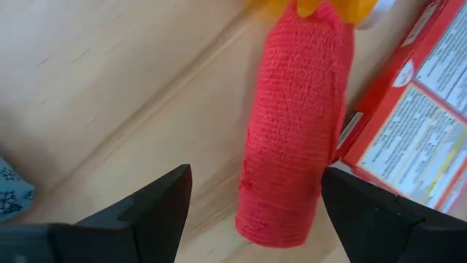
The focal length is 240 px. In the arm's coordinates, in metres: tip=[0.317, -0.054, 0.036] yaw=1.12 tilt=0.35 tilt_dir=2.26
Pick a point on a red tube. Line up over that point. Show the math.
Red tube: at (295, 125)
Spot straight below the gripper: (255, 173)
Gap right in the image ≈ 0.018 m
Gap up in the image ≈ 0.023 m
Image right, in the arm's axes = (cos(yaw), sin(yaw)) = (cos(1.12), sin(1.12)) = (0.436, 0.900)
Image up, in the arm's axes = (-sin(yaw), cos(yaw)) = (-0.900, 0.436)
Move = gap right · image right + gap up · image up = 0.018 · (0.436, 0.900) + 0.023 · (-0.900, 0.436) = (-0.013, 0.026) m
Target = tip + move = (0.317, -0.054) + (-0.013, 0.026) = (0.304, -0.028) m
Length of the move = √((-0.013)² + 0.026²) = 0.029 m
Lined up before the move (within 0.02 m)? 0.029 ≥ 0.02, so no
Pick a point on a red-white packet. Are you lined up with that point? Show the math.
Red-white packet: at (417, 125)
Spot straight below the gripper: (255, 173)
Gap right in the image ≈ 0.094 m
Gap up in the image ≈ 0.023 m
Image right, in the arm's axes = (cos(yaw), sin(yaw)) = (cos(1.12), sin(1.12)) = (0.436, 0.900)
Image up, in the arm's axes = (-sin(yaw), cos(yaw)) = (-0.900, 0.436)
Move = gap right · image right + gap up · image up = 0.094 · (0.436, 0.900) + 0.023 · (-0.900, 0.436) = (0.020, 0.095) m
Target = tip + move = (0.317, -0.054) + (0.020, 0.095) = (0.337, 0.041) m
Length of the move = √(0.020² + 0.095²) = 0.097 m
Lined up (within 0.02 m)? 0.097 ≥ 0.02, so no
